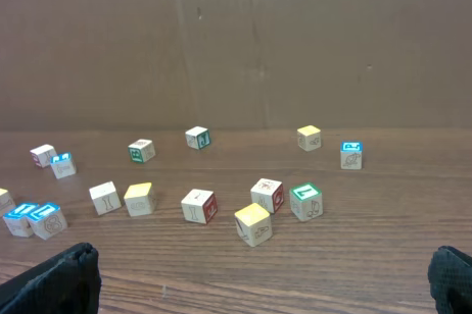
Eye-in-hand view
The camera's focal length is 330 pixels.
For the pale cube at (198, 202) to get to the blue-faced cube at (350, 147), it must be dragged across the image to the right.
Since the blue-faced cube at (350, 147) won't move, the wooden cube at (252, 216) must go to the right in the image to meet it.
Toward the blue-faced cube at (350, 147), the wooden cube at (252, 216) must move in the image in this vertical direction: up.
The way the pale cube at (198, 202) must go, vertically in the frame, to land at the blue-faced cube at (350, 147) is up.
